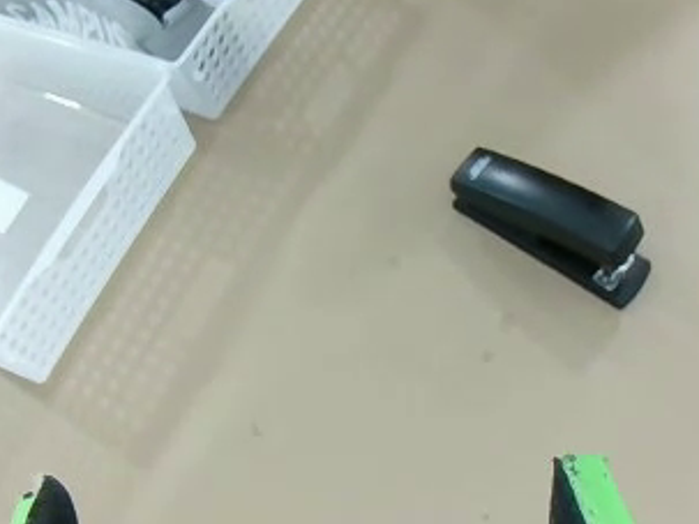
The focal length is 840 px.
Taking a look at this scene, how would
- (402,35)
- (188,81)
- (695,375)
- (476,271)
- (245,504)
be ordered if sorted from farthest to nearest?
(402,35) > (188,81) > (476,271) > (245,504) > (695,375)

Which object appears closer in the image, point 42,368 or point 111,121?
point 42,368

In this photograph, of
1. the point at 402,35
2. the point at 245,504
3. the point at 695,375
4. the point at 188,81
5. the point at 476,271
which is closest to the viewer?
the point at 695,375

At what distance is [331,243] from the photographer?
1.654ft

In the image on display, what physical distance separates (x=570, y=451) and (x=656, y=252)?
4.88 inches

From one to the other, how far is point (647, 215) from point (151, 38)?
0.339 metres

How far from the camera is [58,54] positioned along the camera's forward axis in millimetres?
563

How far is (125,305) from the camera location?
523 millimetres

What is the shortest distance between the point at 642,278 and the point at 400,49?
23.5cm

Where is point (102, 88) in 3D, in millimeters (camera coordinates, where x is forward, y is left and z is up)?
(567, 174, 122)

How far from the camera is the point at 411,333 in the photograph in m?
0.465

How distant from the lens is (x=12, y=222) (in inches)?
22.77

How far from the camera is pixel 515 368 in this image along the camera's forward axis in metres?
0.441

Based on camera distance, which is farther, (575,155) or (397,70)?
(397,70)

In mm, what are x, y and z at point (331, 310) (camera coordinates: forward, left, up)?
(485, 11, -28)

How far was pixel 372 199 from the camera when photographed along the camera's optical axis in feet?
1.680

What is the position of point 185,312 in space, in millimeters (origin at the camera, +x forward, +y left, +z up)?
(509, 101, -31)

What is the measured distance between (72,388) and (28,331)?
0.051 m

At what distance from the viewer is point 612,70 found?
512mm

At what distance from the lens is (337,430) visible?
1.478ft

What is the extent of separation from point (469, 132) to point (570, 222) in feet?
0.410

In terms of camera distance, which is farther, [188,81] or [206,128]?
[206,128]

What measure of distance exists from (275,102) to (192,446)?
23.9 centimetres
